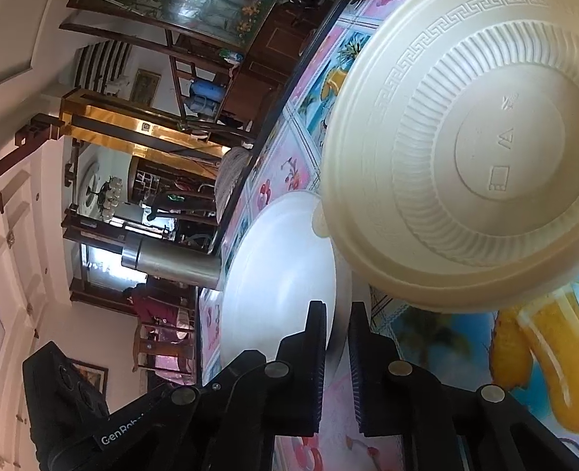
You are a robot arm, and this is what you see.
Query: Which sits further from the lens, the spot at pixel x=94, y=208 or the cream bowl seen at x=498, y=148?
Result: Measured from the camera, the farther of the cream bowl seen at x=498, y=148 and the spot at pixel x=94, y=208 is the spot at pixel x=94, y=208.
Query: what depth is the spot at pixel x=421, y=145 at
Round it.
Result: The distance between the lens and the spot at pixel x=421, y=145 is 13 centimeters.
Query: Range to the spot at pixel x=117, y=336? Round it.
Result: In this image, the depth of the spot at pixel x=117, y=336 is roughly 445 centimeters.
